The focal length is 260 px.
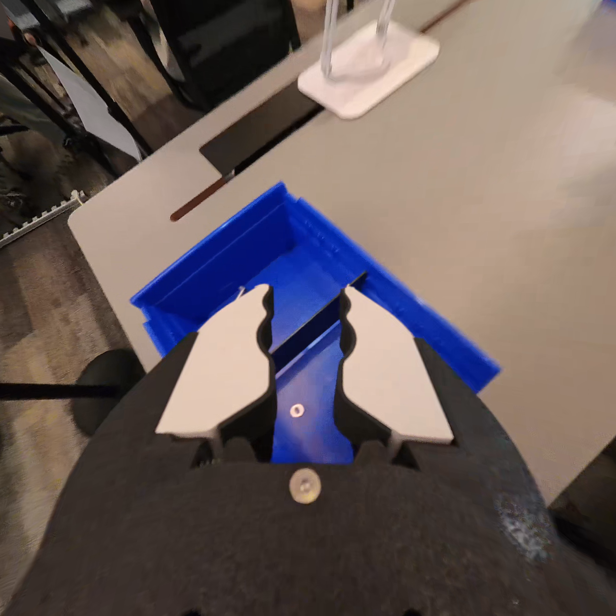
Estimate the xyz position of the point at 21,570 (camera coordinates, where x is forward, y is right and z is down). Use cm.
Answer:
(100.9, -111.6, 102.4)

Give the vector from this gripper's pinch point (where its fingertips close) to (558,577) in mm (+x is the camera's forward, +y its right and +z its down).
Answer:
(-101, 42, 54)

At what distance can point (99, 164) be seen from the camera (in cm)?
166.1

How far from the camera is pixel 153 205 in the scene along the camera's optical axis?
0.455 meters

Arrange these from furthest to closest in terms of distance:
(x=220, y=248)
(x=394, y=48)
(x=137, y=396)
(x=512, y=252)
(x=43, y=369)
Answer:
(x=43, y=369) > (x=394, y=48) > (x=512, y=252) > (x=220, y=248) > (x=137, y=396)

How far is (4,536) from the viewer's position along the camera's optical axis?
105.7cm

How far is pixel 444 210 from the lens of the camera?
0.361 meters

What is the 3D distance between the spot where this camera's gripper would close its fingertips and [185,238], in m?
0.356

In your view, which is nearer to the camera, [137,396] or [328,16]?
[137,396]

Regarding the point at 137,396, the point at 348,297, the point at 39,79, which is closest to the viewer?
the point at 137,396

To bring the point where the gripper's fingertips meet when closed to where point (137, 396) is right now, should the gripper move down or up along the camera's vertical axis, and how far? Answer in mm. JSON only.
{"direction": "down", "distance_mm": 34}

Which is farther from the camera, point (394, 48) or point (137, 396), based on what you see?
point (394, 48)

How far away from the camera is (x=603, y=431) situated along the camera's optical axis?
255 mm

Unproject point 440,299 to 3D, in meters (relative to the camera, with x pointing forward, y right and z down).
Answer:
(0.323, 0.165, -0.011)

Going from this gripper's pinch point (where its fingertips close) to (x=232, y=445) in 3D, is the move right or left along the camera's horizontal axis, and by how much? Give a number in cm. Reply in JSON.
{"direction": "left", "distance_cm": 1.6}

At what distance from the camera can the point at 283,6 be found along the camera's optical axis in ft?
3.154

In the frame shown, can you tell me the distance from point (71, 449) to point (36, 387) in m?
0.495

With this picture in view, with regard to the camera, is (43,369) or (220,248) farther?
(43,369)

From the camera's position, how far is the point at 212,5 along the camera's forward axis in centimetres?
85.1

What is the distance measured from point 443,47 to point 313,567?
70.9 cm

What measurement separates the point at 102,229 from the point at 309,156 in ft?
1.258

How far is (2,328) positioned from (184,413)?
209.5cm

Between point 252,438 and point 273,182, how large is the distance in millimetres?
433

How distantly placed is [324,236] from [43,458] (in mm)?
1622

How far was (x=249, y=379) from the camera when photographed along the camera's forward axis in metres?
0.075

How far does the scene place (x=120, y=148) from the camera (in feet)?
4.567

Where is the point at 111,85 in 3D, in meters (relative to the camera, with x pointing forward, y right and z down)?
(1.941, -1.478, -1.669)
